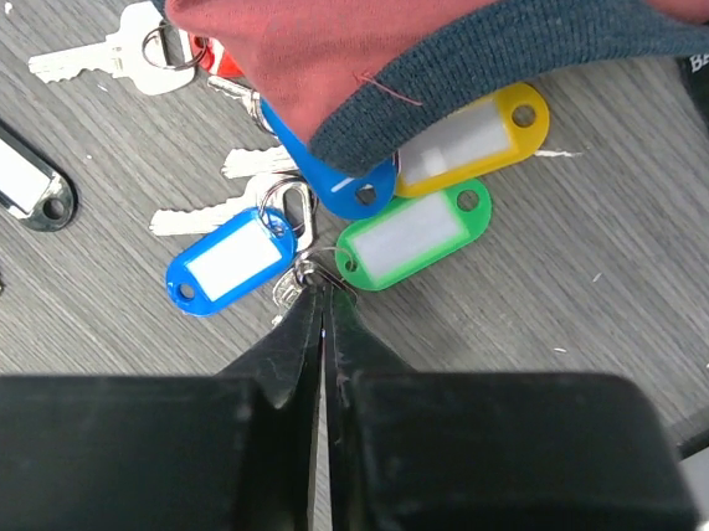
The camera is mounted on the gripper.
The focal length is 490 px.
Prompt: What is the lateral distance, with direction, from the gripper tips to the yellow tag @ column 501, row 128?
[A] left by 4.8 centimeters
[B] right by 4.8 centimeters
Response: [B]

Prompt: how far forward along the gripper's pointing direction is the green tag @ column 415, row 232 relative to the finger tips
[A] 2.0 centimeters
[B] 0.9 centimeters
Response: [B]

Prompt: From the tips of the fingers, how far is it to the bare silver key @ column 117, row 56?
[A] 5.4 centimeters
[B] 3.0 centimeters
[C] 9.4 centimeters
Response: [C]

Prompt: Must the jaws be moved left so they line up with the green tag @ column 415, row 232?
[A] Yes
[B] No
Response: [B]

Prompt: What's the sideways correction so the jaws line up with the blue tag @ column 250, row 251?
[A] left by 2.2 centimeters
[B] right by 2.2 centimeters
Response: [A]

